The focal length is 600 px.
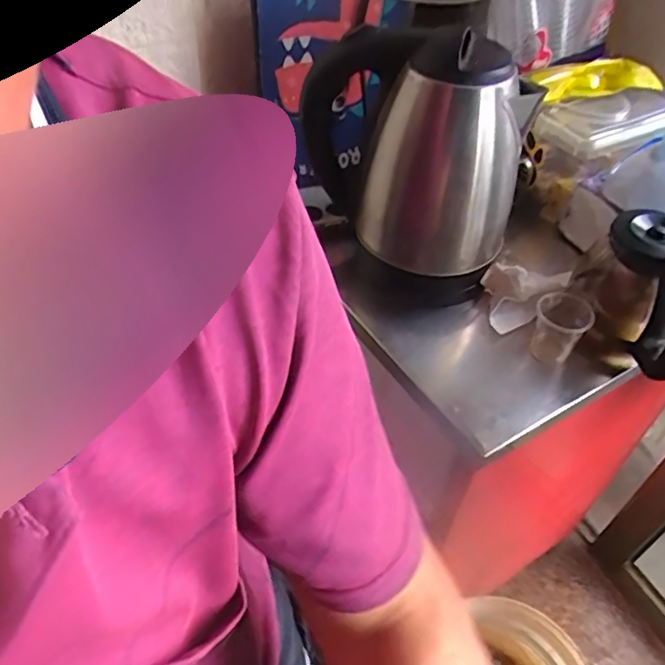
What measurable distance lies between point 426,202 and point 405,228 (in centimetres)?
3.6

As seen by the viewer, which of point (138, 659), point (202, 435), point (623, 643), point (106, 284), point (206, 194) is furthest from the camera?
point (623, 643)

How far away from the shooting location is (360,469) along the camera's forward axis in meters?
0.29

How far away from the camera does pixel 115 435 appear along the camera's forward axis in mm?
201

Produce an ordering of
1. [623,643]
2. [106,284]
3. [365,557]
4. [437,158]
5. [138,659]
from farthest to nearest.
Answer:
[623,643]
[437,158]
[365,557]
[138,659]
[106,284]

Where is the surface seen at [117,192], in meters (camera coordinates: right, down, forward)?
(-0.050, -0.032, 0.138)

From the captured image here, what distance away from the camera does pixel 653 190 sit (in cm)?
62.7

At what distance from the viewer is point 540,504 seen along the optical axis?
3.312 ft

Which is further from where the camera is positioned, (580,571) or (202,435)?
(580,571)

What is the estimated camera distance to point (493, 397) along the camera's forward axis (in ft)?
1.83

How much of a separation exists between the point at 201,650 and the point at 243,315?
158 millimetres

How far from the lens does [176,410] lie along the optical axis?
21.5 centimetres

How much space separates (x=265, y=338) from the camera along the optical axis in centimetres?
23.0

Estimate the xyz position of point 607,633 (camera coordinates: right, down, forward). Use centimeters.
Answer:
(49.5, 54.1, 107.0)

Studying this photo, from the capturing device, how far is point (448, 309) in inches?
24.67

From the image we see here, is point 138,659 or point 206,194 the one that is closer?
point 206,194

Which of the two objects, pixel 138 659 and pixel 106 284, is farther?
pixel 138 659

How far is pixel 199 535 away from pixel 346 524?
7.1 centimetres

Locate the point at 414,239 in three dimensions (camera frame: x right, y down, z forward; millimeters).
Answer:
(82, -92, 588)

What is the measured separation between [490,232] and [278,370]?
433 mm

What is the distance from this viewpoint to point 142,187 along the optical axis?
0.13 metres

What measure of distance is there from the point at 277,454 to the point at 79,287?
126mm

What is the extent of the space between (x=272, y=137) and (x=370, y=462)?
21.7cm
